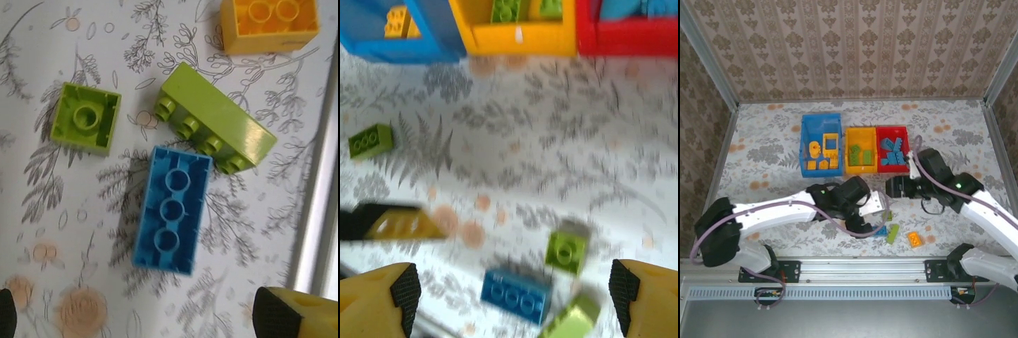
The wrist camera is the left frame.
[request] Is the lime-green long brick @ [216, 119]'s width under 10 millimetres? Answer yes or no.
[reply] no
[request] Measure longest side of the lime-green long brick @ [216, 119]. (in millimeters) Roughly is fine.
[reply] 63 millimetres
